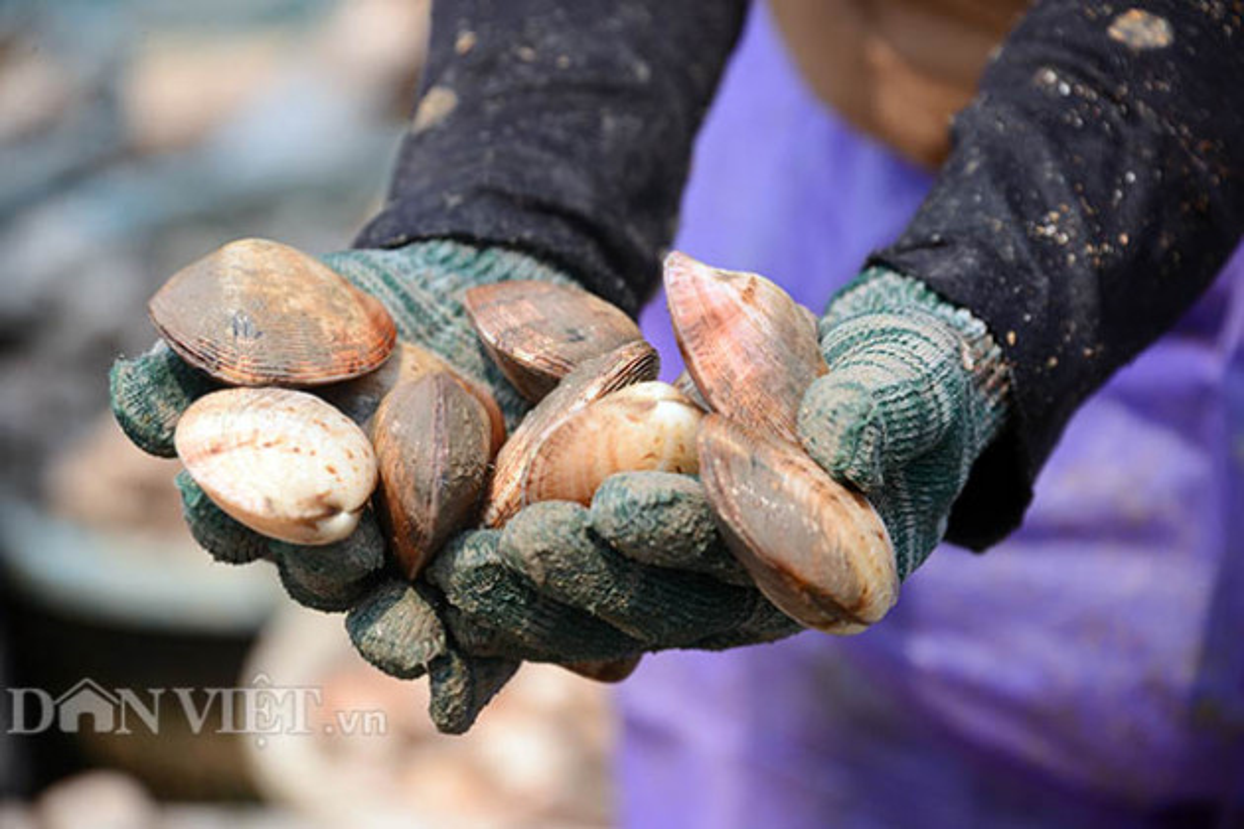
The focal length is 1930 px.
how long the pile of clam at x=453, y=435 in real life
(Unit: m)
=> 0.198 m
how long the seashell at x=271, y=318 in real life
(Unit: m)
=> 0.070 m
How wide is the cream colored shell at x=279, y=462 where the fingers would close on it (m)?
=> 0.053 m
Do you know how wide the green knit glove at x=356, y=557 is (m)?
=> 0.105 m
